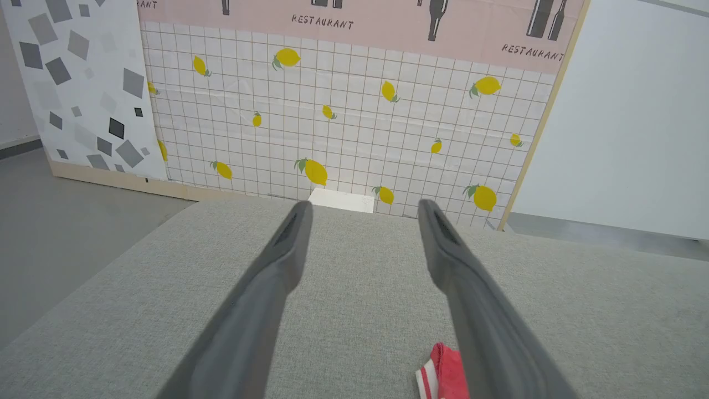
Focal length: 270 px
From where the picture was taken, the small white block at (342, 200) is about 0.924 meters away.
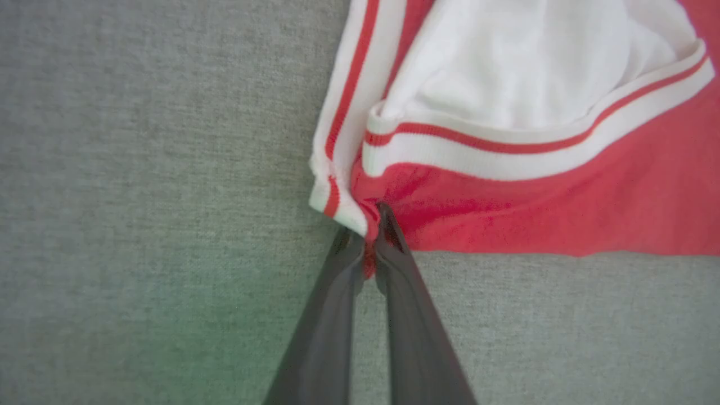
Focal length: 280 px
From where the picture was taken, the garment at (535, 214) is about 0.102 meters away.
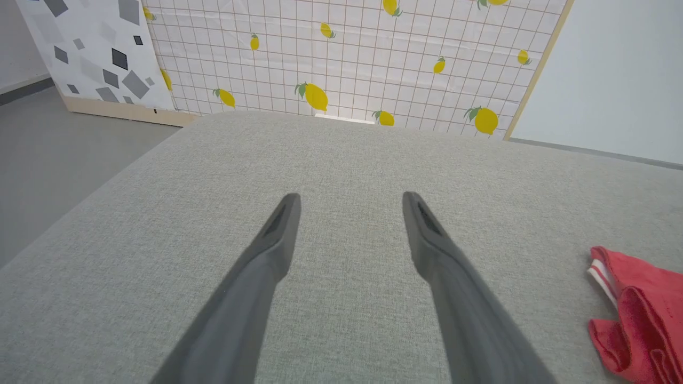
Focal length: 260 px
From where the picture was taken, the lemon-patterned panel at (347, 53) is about 0.821 meters away.
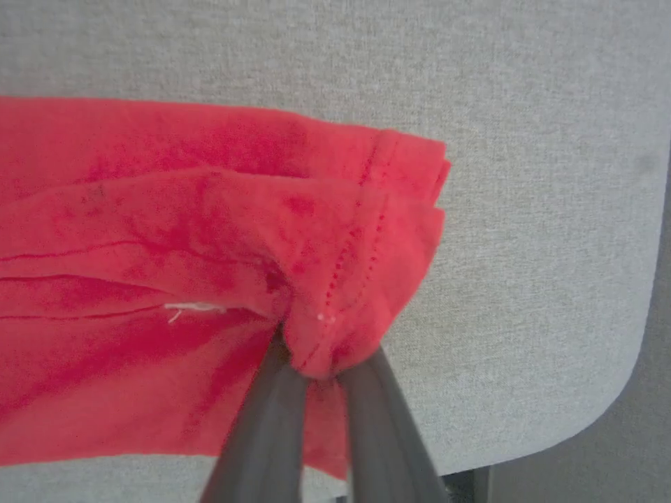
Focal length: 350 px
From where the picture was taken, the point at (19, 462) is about 0.117 meters away.
